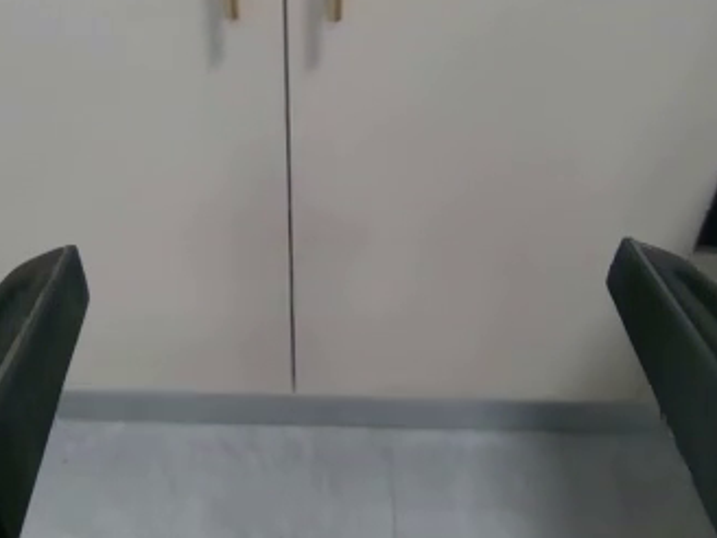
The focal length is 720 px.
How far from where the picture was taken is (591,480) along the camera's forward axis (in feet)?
2.995

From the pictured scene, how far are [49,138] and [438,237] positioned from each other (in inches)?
15.21

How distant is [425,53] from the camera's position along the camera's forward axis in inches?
23.65

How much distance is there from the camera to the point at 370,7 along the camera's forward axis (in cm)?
57.5

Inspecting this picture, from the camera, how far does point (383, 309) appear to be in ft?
2.550

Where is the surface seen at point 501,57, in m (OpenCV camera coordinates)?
(0.118, -0.176, 0.606)

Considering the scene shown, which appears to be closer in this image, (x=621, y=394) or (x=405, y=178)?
(x=405, y=178)

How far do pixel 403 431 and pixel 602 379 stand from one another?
273 millimetres

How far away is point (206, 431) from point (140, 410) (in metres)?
0.096

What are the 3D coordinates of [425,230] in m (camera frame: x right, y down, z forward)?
(0.064, -0.037, 0.714)

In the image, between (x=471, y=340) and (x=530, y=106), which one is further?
(x=471, y=340)

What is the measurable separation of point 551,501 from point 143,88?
0.677m

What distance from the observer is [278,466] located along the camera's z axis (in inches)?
35.95

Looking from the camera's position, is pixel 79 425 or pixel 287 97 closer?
pixel 287 97

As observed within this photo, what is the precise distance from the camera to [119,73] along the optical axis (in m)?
0.600

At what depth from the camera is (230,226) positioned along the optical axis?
2.307 feet

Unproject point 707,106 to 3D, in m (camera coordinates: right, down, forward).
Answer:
(0.302, -0.141, 0.640)

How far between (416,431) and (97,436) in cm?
44.5

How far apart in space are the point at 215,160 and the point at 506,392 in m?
0.452

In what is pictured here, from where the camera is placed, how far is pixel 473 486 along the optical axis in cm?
89.7

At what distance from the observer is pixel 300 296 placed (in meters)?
0.764
